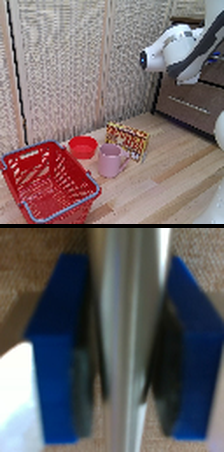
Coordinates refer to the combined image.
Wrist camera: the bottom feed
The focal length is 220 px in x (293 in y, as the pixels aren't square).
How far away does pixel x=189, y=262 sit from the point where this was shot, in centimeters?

Roughly 9.3 centimeters.

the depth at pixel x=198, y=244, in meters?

Looks like 0.091 meters.

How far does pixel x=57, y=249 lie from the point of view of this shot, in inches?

Approximately 3.6 inches.

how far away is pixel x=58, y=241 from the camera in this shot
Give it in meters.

Around 0.089 meters.

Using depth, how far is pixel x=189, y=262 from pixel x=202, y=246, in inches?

Approximately 0.3 inches.

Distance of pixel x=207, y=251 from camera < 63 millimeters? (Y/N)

N

